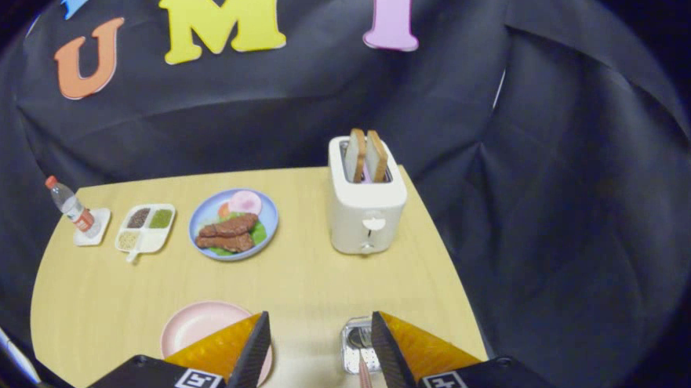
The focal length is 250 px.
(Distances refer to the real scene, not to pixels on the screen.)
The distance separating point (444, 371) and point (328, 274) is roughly 41.1cm.
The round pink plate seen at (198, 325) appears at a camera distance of 32.6cm.
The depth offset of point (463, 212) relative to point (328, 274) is 52.4cm.
